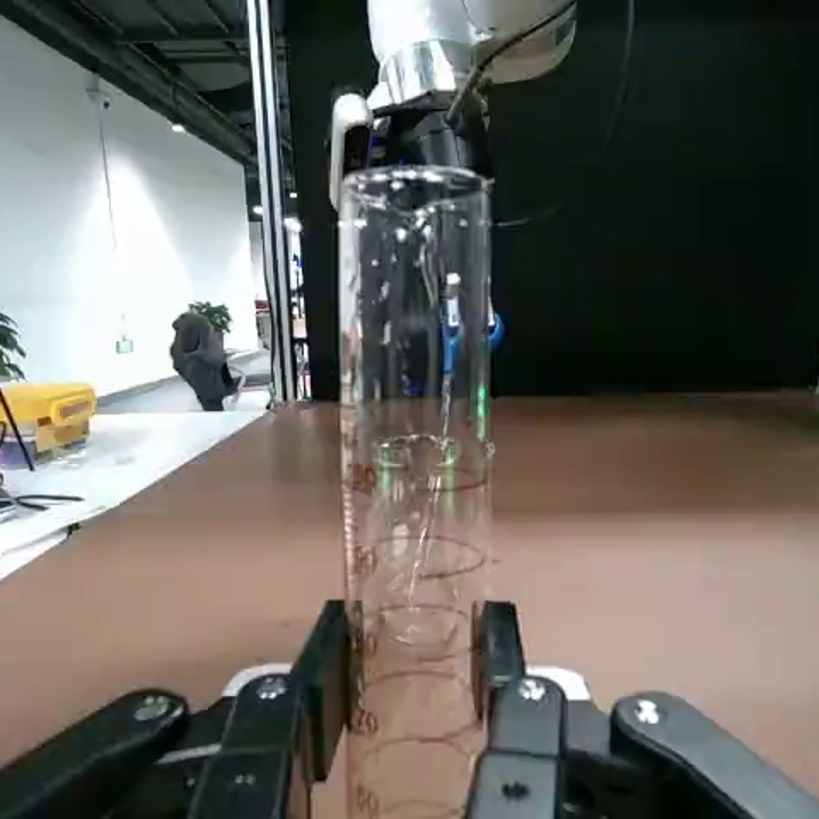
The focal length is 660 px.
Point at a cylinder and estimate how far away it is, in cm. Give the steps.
Pixel: (413, 222)
Endpoints: (343, 492), (488, 491)
Size in the image = √((488 − 343)² + (492 − 491)²) = 145 px
Physical size ≈ 3.0 cm
Depth = focal length × physical size / size in the image = 660 × 3.0 / 145 = 13.7 cm
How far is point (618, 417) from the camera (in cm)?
111.5
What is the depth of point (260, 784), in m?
0.079
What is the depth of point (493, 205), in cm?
131.8
